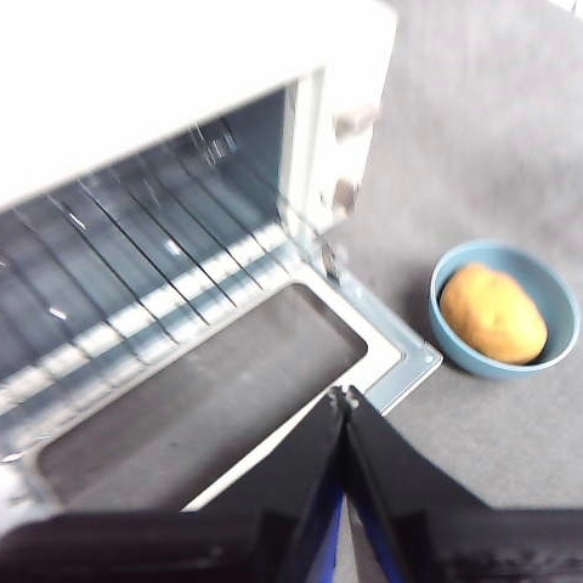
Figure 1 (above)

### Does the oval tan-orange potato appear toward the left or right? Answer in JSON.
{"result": "right"}

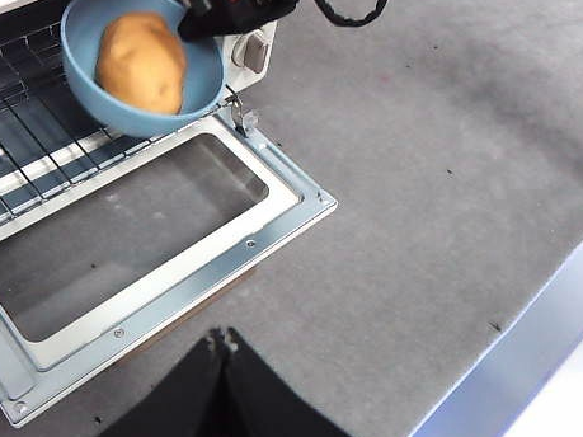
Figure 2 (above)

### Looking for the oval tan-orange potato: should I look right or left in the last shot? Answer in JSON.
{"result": "left"}

